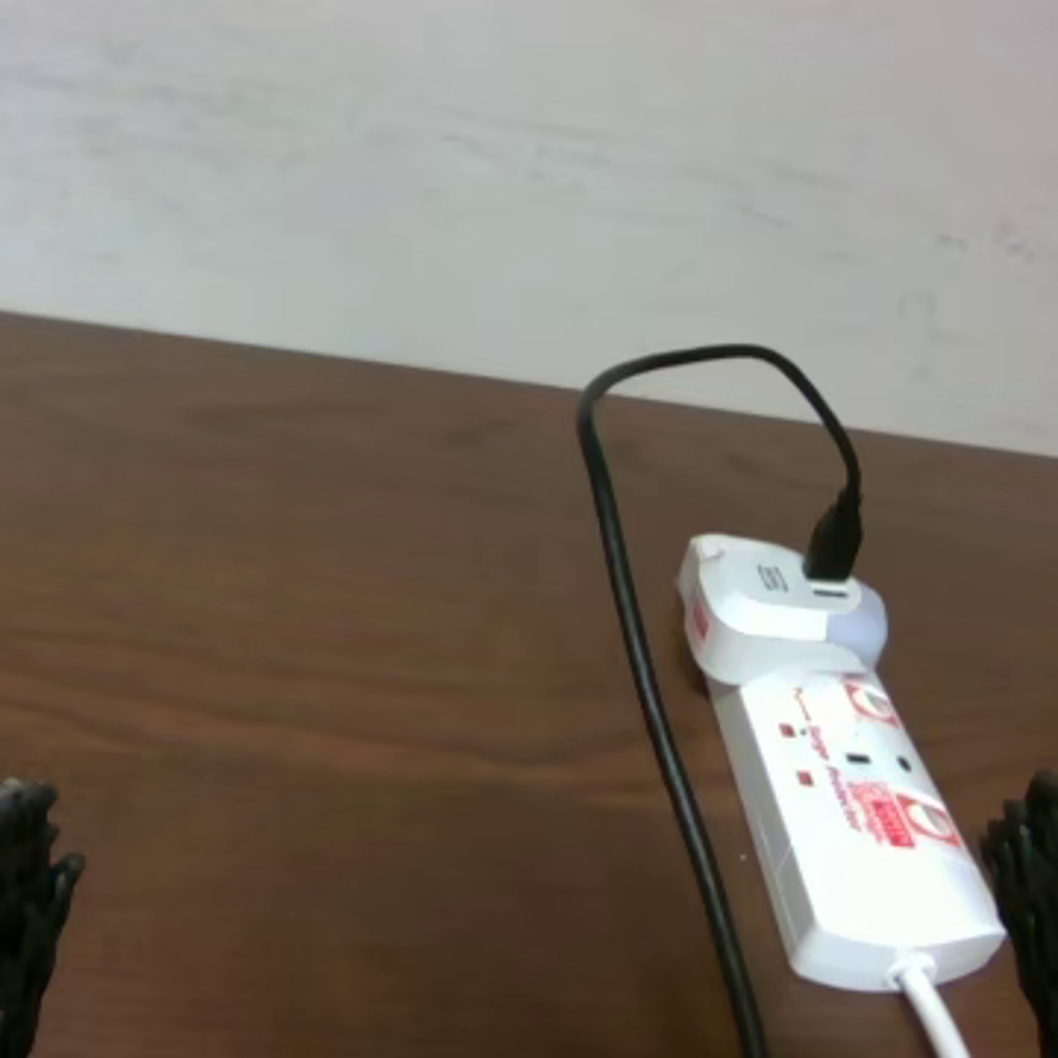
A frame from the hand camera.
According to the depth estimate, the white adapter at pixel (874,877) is 11 inches from the camera.
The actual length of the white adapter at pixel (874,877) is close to 6 inches.
